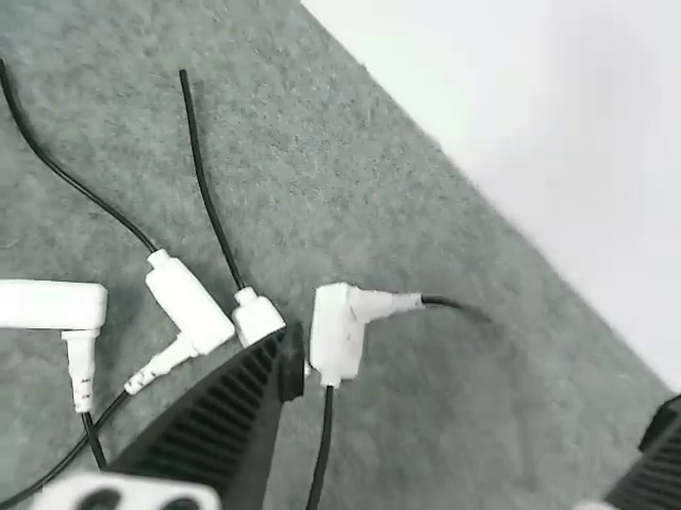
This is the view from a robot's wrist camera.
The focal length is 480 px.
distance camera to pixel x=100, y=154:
25 cm
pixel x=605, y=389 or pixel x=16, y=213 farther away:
Pixel x=605, y=389
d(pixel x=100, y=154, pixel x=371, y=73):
18 cm
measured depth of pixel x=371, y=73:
33 cm
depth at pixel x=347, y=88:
32 cm
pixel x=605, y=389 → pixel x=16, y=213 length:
41 cm
